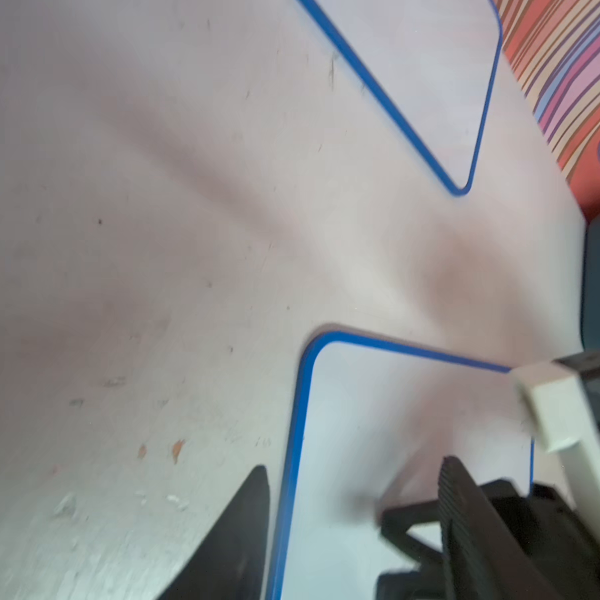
Estimate the straight-line distance from the gripper tips to the blue-rimmed board at (392, 405).
A: 44.6 cm
B: 23.6 cm
C: 12.5 cm

C

